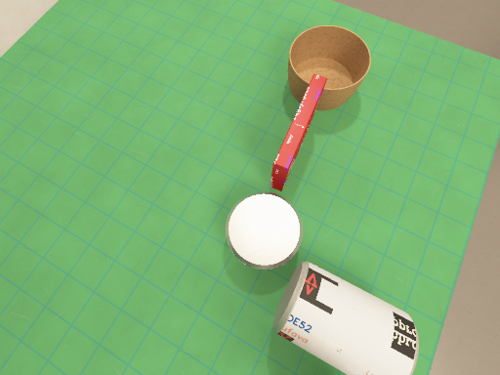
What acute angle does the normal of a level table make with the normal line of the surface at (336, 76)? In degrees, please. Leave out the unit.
0
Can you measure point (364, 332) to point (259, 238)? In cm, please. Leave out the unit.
12.5
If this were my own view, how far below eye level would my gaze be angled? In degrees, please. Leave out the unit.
72
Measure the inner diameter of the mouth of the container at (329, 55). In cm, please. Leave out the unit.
9.9
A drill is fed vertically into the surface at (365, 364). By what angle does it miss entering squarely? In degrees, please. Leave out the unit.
32
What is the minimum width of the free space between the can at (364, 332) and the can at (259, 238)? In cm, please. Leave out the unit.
1.0
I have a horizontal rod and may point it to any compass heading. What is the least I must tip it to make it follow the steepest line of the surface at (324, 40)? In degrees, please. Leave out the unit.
86
